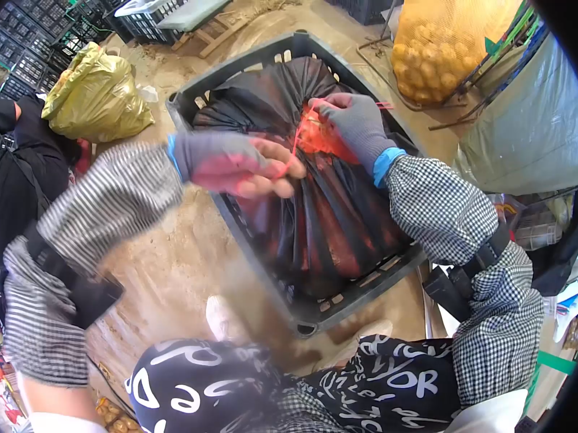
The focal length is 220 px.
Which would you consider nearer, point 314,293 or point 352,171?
point 352,171

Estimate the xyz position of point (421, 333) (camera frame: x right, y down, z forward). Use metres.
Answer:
(0.428, 0.361, 0.542)

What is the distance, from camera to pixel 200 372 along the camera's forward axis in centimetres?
15.1

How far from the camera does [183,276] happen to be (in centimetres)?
58.8

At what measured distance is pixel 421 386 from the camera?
158 mm

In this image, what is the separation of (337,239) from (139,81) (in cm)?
109.9

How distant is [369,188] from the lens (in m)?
0.307

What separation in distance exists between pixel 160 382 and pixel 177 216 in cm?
55.5

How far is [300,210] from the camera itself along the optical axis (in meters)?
0.305

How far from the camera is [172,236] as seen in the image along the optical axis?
1.978 ft

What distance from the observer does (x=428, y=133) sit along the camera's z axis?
0.631 metres

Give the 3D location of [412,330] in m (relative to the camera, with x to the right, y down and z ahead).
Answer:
(0.388, 0.344, 0.543)

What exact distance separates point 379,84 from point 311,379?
904 mm

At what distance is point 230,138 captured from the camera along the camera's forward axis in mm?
230

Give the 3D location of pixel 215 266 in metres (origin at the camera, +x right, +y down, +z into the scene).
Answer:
(-0.203, 0.140, 0.590)

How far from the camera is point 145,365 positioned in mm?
133

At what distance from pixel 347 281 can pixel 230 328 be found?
1.136ft

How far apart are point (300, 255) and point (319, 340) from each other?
0.382m

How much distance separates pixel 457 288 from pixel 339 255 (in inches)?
7.06
